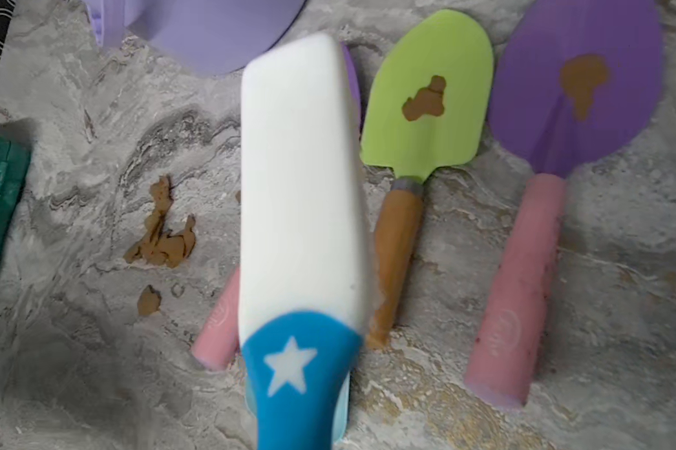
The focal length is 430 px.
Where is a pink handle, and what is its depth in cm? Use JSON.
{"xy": [503, 351], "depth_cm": 18.2}
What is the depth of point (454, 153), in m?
0.243
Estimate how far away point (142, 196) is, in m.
0.396
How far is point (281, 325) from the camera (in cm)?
9.8
